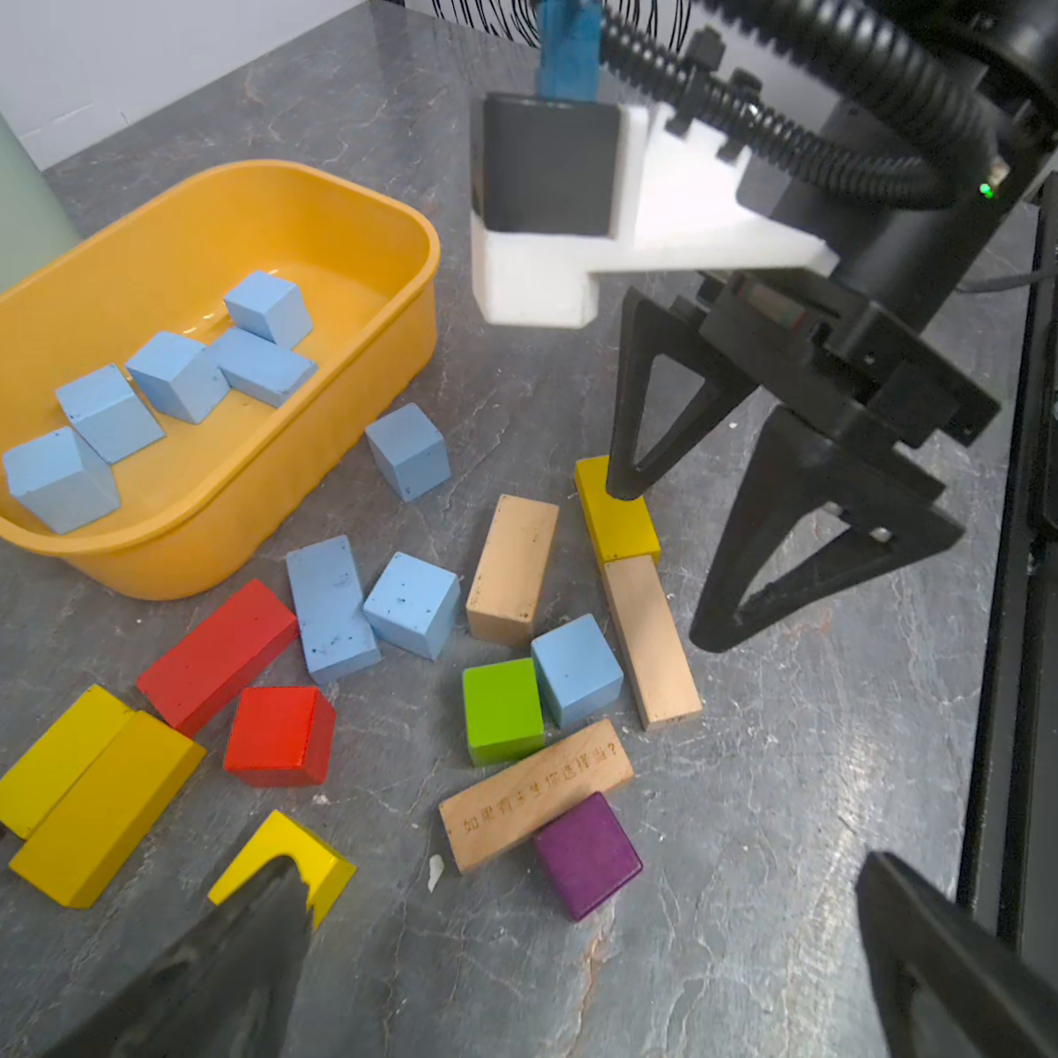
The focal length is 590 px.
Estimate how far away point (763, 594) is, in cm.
18.7
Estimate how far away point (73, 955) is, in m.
0.208
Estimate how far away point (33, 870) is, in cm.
20.8
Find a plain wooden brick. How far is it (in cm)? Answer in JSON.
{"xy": [650, 642], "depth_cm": 26.8}
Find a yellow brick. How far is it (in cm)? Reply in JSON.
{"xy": [621, 532], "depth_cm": 29.6}
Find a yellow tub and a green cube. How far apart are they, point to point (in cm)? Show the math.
Yellow tub: pixel (152, 569), depth ~ 24.4 cm
Green cube: pixel (503, 711), depth ~ 23.2 cm
Offset across the image ~ 15.6 cm
Depth offset = 24.4 - 23.2 = 1.2 cm
Distance = sqrt(offset across the image**2 + depth offset**2) = sqrt(15.6**2 + 1.2**2) = 15.6 cm
